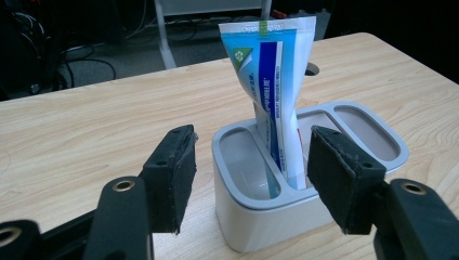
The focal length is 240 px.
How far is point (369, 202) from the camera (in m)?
0.071
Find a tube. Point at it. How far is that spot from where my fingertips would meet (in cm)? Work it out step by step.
Where the fingertips would meet: at (249, 145), depth ≈ 11.4 cm
Tube: at (269, 46), depth ≈ 13.4 cm
Ahead = object depth - fingertip depth = 13.4 - 11.4 = 2.0 cm
Right of the fingertips ≈ 1.3 cm
Down from the fingertips ≈ -5.6 cm
Straight-line distance = √(ahead² + right² + down²) = √(2.0² + 1.3² + (-5.6)²) = 6.1 cm
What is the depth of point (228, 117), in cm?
35.8
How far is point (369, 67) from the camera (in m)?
0.469
